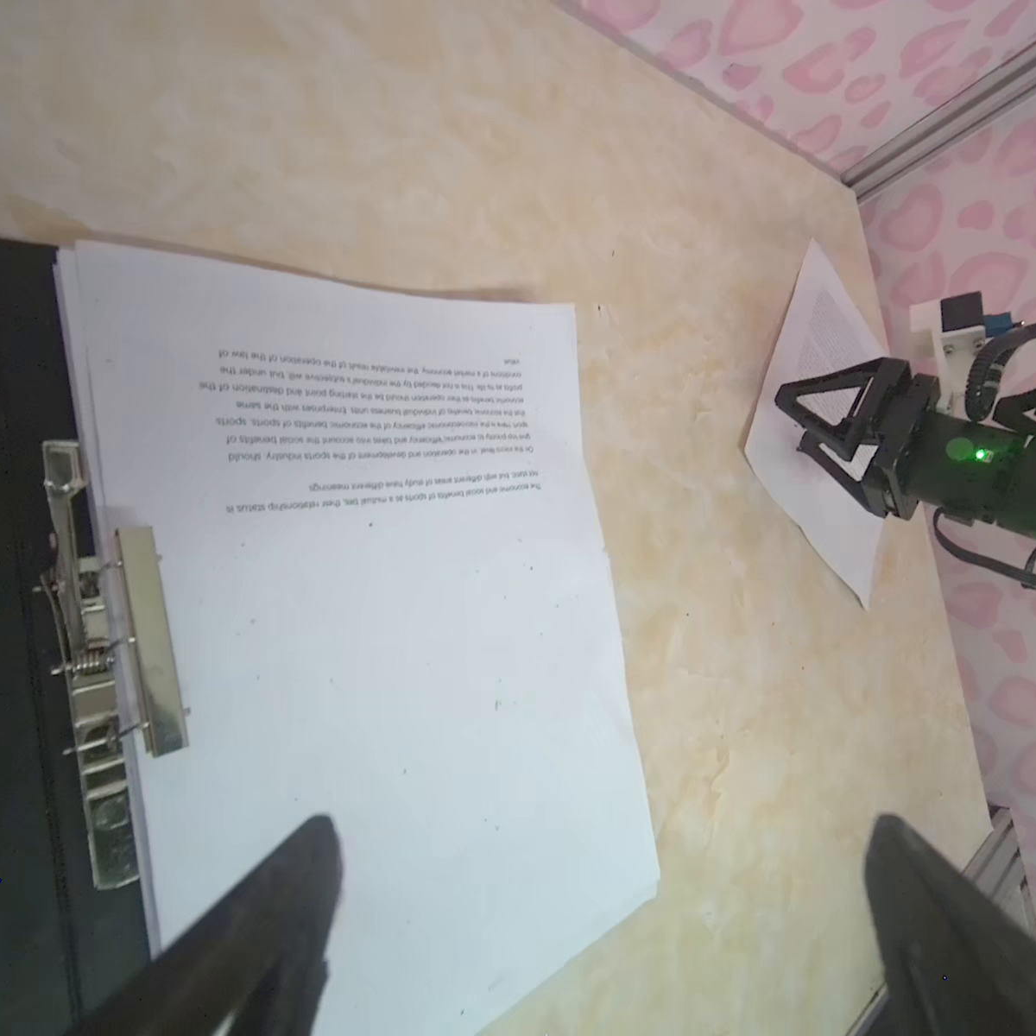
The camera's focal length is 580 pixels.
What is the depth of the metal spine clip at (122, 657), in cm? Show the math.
Actual span: about 3.8 cm
Opposite edges: (53, 668), (170, 651)
Span in the image = sqrt((170 - 53)^2 + (668 - 651)^2) = 118 px
Distance from the camera = focal length * actual span / span in the image = 580 * 3.8 / 118 = 18.7 cm
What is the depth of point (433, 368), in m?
0.296
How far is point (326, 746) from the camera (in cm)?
23.1
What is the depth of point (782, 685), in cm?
43.3
